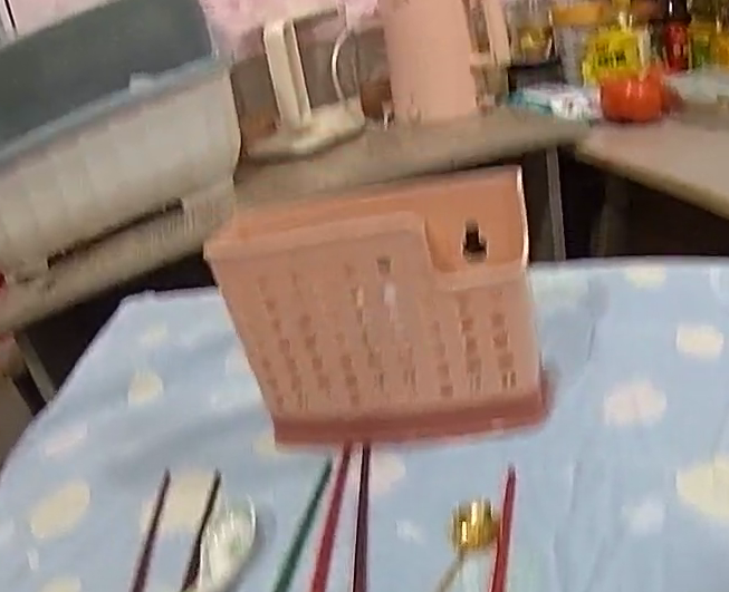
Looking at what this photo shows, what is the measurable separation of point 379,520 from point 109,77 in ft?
2.943

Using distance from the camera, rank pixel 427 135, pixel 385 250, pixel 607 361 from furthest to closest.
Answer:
pixel 427 135
pixel 607 361
pixel 385 250

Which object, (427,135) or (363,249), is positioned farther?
(427,135)

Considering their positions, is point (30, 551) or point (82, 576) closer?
point (82, 576)

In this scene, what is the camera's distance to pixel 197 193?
92.2 centimetres

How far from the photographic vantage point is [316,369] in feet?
1.429

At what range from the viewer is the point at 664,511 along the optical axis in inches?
12.50

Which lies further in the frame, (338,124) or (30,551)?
(338,124)

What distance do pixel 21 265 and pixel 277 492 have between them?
2.072 feet

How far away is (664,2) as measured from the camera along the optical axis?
1131 mm

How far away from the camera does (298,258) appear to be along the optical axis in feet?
1.308

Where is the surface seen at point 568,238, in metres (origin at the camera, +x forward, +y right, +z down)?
(1.105, 0.327, -0.103)

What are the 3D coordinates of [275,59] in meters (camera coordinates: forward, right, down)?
(0.969, -0.139, -0.349)

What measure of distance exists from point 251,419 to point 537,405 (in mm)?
217

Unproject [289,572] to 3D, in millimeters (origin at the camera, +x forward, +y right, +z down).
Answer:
(358, -45, 148)

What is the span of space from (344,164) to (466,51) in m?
0.280

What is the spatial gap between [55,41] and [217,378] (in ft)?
2.163

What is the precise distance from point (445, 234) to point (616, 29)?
2.730ft

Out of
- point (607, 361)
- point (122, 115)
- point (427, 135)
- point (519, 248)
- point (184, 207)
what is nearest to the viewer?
point (519, 248)

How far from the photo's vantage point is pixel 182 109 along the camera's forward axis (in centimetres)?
85.2

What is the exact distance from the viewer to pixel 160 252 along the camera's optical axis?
2.601ft

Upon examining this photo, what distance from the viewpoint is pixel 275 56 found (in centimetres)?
96.7

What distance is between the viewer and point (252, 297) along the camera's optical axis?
0.422 meters
